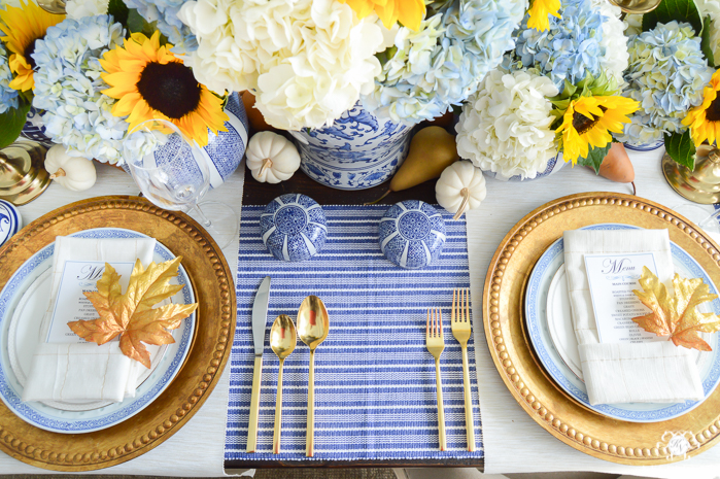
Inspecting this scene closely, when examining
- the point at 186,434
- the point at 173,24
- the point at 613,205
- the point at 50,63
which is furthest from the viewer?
the point at 613,205

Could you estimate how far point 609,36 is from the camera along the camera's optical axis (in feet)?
1.83

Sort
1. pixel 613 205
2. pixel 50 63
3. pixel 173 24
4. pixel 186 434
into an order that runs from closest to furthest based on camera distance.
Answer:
pixel 173 24
pixel 50 63
pixel 186 434
pixel 613 205

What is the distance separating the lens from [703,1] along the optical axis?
0.60 metres

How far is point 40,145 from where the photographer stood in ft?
2.56

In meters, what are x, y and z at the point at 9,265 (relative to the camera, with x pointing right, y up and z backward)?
(-0.58, -0.04, -0.68)

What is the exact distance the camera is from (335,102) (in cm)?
39

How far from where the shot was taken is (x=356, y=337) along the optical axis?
684 millimetres

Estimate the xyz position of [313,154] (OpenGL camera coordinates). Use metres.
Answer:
(-0.08, 0.15, -0.71)

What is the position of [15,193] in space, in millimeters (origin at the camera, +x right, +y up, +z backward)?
(-620, 84, -742)

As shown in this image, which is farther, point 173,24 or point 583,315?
point 583,315

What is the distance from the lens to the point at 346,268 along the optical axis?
2.39 ft

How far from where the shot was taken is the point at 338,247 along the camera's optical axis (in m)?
0.74

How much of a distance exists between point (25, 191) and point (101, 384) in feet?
1.34

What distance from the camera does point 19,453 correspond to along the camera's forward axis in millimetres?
581

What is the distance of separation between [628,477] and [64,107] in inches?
43.3

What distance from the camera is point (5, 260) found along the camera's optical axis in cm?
69

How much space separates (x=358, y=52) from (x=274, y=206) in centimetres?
36

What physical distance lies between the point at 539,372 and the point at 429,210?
304 mm

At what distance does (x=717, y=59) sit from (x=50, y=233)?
1.09 m

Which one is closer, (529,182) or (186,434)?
(186,434)

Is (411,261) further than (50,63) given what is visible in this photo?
Yes

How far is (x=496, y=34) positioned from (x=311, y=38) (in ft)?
0.61
